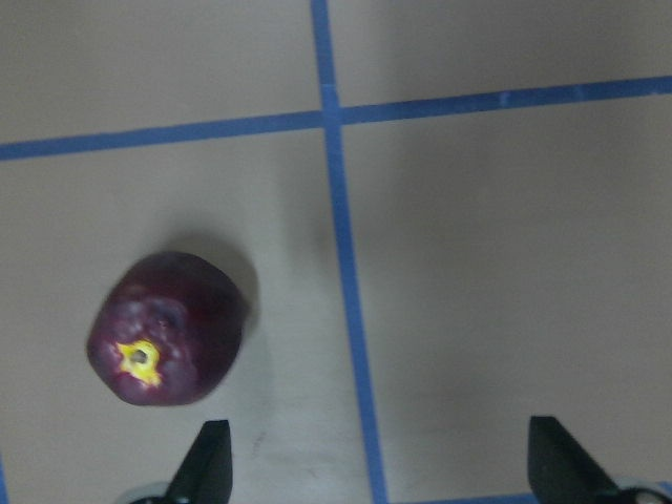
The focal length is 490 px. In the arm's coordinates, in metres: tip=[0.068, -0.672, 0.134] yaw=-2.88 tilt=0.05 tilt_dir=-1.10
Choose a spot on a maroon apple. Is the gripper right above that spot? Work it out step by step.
Maroon apple: at (166, 331)
Spot straight below the gripper: (363, 334)
Gap right in the picture: about -0.097 m
Gap up in the picture: about 0.017 m
Picture right, in the arm's axes = (cos(yaw), sin(yaw)) = (cos(-2.88), sin(-2.88)) = (-0.966, -0.259)
Picture up, in the arm's axes = (-sin(yaw), cos(yaw)) = (0.259, -0.966)
Move = gap right * picture right + gap up * picture up = -0.097 * (-0.966, -0.259) + 0.017 * (0.259, -0.966) = (0.098, 0.009) m
Target = tip + move = (0.068, -0.672) + (0.098, 0.009) = (0.166, -0.663) m
Distance to move = sqrt(0.098^2 + 0.009^2) = 0.098 m
Lined up (within 0.02 m)? 0.098 >= 0.02, so no
